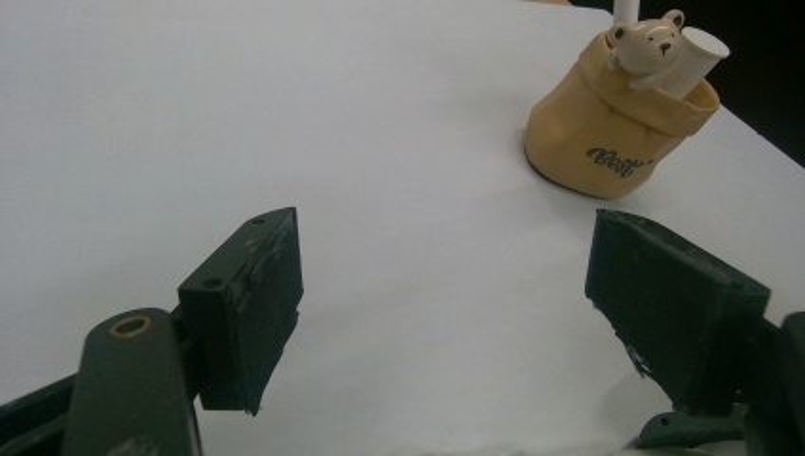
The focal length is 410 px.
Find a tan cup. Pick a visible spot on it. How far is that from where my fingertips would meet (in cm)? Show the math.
Where the fingertips would meet: at (439, 235), depth ≈ 11.2 cm
Tan cup: at (604, 128), depth ≈ 23.0 cm
Forward = object depth − fingertip depth = 23.0 − 11.2 = 11.8 cm
Right of the fingertips ≈ 10.3 cm
Down from the fingertips ≈ -5.8 cm
Total distance = √(forward² + right² + down²) = √(11.8² + 10.3² + (-5.8)²) = 16.7 cm
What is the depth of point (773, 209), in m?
0.349
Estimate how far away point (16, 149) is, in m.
0.163
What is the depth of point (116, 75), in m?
0.205
